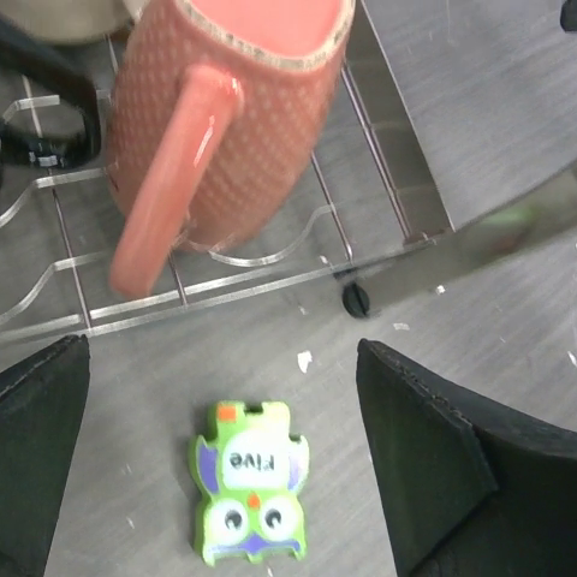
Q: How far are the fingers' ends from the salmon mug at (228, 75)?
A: 3.0 in.
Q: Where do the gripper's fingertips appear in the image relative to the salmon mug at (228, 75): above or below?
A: Below.
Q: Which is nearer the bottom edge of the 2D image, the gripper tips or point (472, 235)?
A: The gripper tips.
